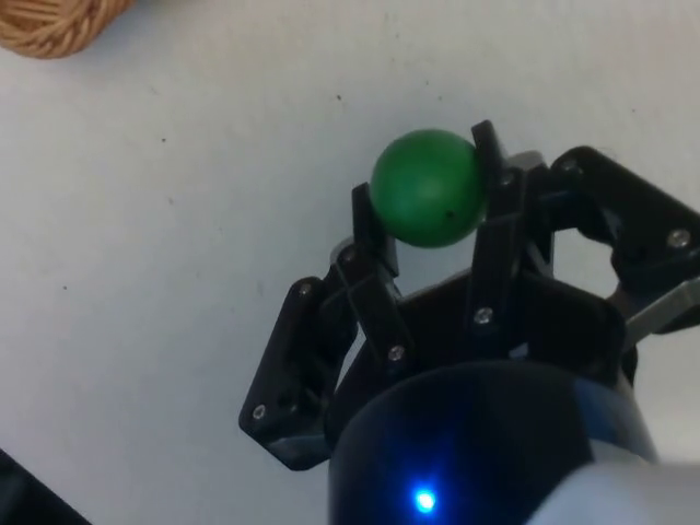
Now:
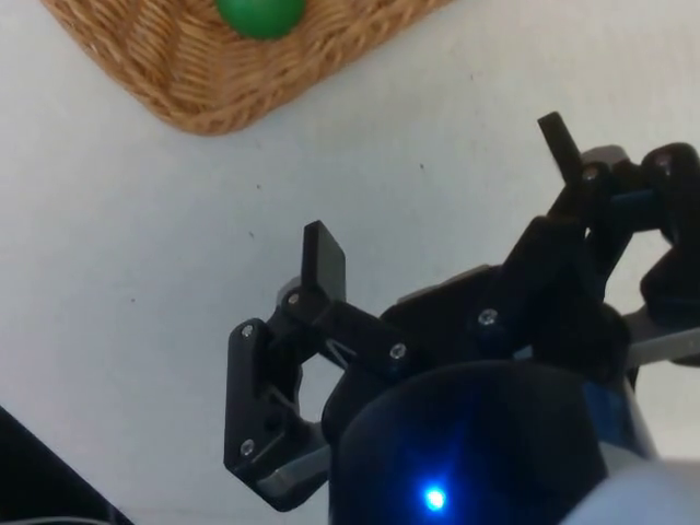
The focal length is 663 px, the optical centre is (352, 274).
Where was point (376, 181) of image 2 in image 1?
[291, 119]
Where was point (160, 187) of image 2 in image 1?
[62, 150]
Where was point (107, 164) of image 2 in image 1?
[4, 128]
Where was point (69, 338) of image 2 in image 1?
[13, 335]
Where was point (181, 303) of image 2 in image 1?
[115, 287]
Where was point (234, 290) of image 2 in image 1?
[167, 267]
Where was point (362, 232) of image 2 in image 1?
[289, 185]
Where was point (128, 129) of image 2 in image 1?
[16, 85]
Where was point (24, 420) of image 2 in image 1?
out of view
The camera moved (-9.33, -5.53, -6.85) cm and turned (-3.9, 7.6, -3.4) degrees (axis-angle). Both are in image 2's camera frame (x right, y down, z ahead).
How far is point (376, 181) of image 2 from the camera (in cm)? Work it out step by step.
In image 1: (291, 119)
Lens distortion: small
Without the rotation = (291, 119) rotated by (3.9, -7.6, 3.4) degrees = (210, 61)
Parallax in x = 210 − 376 = -166 px
Pixels from centre = 210 − 352 = -142 px
Depth = (focal length × move right − pixels from centre × move ahead) ÷ parallax = (663 × (-9.33) − (-142) × (-6.85)) ÷ (-166) = (-6185.79 − 972.7) ÷ (-166) = -7158.49 ÷ (-166) = 43.1 cm
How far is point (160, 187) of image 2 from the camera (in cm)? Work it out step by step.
In image 1: (62, 150)
Lens distortion: small
Without the rotation = (62, 150) rotated by (3.9, -7.6, 3.4) degrees = (-46, 71)
Parallax in x = -46 − 160 = -206 px
Pixels from centre = -46 − 352 = -398 px
Depth = (focal length × move right − pixels from centre × move ahead) ÷ parallax = (663 × (-9.33) − (-398) × (-6.85)) ÷ (-206) = (-6185.79 − 2726.3) ÷ (-206) = -8912.09 ÷ (-206) = 43.3 cm
